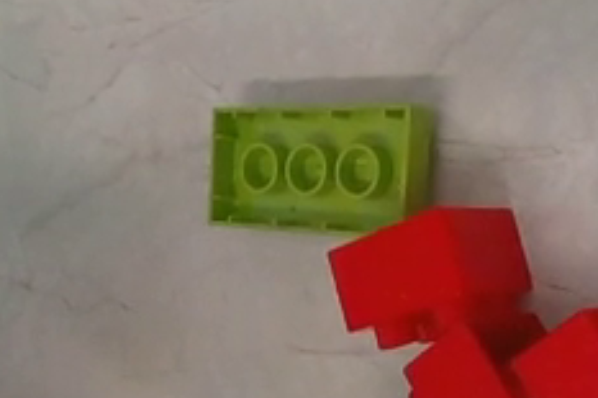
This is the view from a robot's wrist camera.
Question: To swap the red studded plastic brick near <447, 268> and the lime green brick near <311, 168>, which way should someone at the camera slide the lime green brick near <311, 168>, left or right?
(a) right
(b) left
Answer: a

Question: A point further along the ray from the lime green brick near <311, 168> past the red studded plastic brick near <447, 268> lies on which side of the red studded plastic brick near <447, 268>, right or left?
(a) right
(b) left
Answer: a

